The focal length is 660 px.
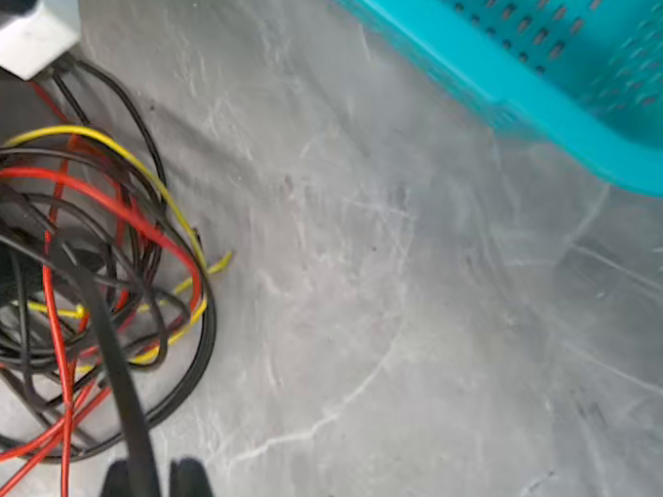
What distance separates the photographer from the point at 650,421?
0.321 m

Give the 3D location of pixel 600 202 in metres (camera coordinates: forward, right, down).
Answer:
(0.329, 0.113, -0.023)

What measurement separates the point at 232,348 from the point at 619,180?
0.541 feet

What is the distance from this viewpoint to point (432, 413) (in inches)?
12.24

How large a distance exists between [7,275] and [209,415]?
112mm

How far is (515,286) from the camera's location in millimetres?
320

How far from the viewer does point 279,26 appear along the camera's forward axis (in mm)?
320

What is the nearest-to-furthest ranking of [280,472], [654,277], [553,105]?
[553,105], [280,472], [654,277]

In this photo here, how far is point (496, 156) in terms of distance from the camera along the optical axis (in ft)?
1.070

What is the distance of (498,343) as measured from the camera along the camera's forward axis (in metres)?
0.317

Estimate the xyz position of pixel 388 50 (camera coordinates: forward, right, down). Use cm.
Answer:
(32.5, 2.6, -9.1)

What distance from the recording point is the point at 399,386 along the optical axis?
12.21 inches

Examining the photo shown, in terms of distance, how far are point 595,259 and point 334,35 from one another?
0.147m

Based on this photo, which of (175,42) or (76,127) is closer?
(76,127)

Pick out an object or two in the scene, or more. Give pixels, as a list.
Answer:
- strand (117, 381)

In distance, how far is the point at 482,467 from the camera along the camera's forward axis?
311 millimetres

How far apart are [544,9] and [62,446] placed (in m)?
0.289

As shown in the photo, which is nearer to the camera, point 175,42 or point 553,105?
point 553,105
